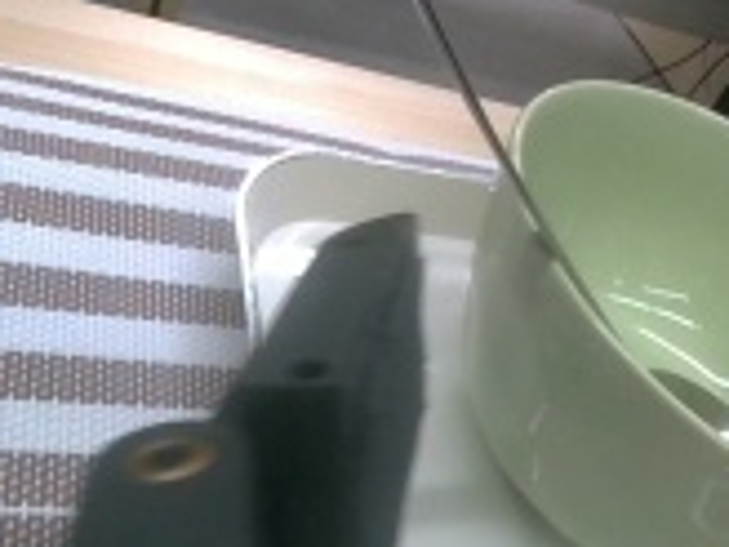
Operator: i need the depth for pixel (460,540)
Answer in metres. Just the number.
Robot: 0.198
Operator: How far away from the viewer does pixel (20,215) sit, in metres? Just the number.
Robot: 0.222
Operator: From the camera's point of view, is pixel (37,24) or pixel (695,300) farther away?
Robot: pixel (37,24)
